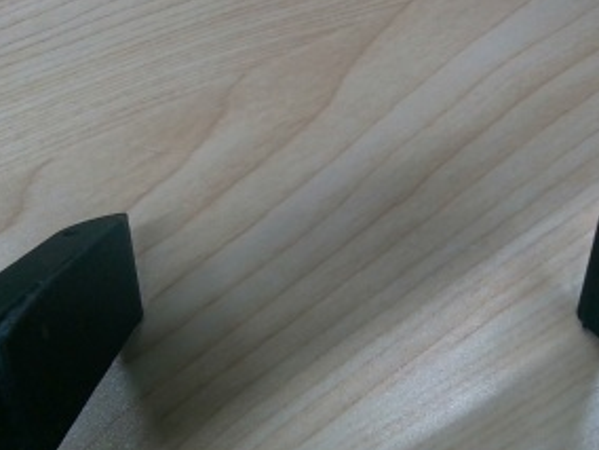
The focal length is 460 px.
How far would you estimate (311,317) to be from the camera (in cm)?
11.4

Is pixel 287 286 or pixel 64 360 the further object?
pixel 287 286

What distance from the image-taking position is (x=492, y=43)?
14.9cm

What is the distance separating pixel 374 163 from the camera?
0.431 ft

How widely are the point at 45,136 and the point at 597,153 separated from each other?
0.535ft

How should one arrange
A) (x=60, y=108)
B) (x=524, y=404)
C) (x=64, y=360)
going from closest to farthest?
(x=64, y=360) < (x=524, y=404) < (x=60, y=108)

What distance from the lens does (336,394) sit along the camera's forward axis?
106mm

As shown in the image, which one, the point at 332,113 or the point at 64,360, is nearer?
the point at 64,360

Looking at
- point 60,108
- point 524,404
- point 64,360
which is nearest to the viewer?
point 64,360

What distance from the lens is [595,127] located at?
13.4cm

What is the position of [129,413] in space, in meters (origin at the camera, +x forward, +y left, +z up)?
(0.106, 0.039, -0.043)

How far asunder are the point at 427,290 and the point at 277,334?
3.9 centimetres

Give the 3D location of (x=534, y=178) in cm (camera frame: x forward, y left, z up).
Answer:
(12.7, -6.7, 1.3)

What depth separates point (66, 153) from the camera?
0.446 feet

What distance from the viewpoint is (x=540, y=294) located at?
113mm

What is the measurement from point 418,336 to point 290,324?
0.032m

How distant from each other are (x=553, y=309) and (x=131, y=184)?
4.61 inches

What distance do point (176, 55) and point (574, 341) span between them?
142mm

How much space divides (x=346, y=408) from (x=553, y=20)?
14.4 cm

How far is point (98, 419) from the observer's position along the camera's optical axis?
0.348 feet

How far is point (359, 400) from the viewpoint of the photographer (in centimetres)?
10.5

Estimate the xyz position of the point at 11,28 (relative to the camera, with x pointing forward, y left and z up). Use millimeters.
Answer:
(157, 96, 65)
